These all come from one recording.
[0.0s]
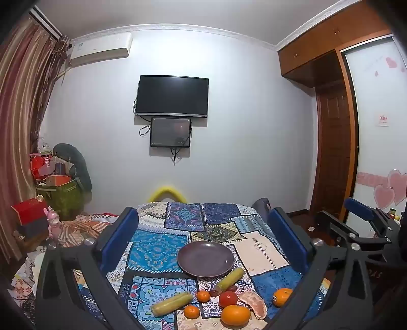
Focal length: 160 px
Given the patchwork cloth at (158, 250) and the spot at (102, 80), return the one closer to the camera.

Measured from the camera, the closer of the patchwork cloth at (158, 250) and the spot at (102, 80) is the patchwork cloth at (158, 250).

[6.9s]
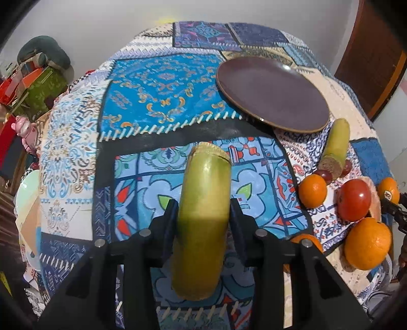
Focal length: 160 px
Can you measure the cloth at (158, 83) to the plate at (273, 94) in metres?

Going straight from the cloth at (158, 83) to the plate at (273, 94) covers 0.18 m.

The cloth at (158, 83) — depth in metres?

The cloth at (158, 83) sits 0.21 m from the camera.

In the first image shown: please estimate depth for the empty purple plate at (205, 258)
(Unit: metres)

The empty purple plate at (205, 258) is at a depth of 0.48 m.

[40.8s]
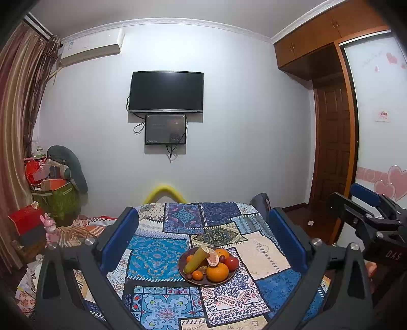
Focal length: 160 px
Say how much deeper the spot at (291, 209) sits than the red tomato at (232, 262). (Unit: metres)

From the viewpoint, the spot at (291, 209) is farther than the red tomato at (232, 262) by approximately 1.61 m.

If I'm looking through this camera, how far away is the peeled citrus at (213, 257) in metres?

By my estimate, the peeled citrus at (213, 257) is 0.42 m from the camera.

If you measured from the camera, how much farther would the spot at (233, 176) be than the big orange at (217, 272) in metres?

Depth-wise, the spot at (233, 176) exceeds the big orange at (217, 272) by 1.35 m.

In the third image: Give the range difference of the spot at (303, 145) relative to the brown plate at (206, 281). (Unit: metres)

The spot at (303, 145) sits deeper in the scene than the brown plate at (206, 281), by 1.55 m.

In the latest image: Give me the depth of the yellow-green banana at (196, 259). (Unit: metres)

The camera is separated from the yellow-green banana at (196, 259) by 0.41 m.

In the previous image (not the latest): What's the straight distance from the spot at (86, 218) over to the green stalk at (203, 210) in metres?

The distance of the spot at (86, 218) from the green stalk at (203, 210) is about 0.15 m.

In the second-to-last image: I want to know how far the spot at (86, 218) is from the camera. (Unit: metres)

The spot at (86, 218) appears at a camera distance of 0.13 m.

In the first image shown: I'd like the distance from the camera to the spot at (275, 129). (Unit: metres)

The z-distance from the camera to the spot at (275, 129) is 1.78 m.

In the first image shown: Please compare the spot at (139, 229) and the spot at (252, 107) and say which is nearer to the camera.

Of the spot at (252, 107) and the spot at (139, 229), the one nearer the lens is the spot at (139, 229).

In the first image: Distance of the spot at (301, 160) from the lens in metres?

The spot at (301, 160) is at a depth of 1.93 m.

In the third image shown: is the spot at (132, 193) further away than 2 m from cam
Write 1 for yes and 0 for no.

0

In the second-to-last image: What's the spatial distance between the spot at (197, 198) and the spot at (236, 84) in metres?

From the spot at (197, 198) to the spot at (236, 84) it is 0.19 m.

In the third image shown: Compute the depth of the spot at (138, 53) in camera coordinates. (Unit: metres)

The image puts the spot at (138, 53) at a depth of 1.28 m.

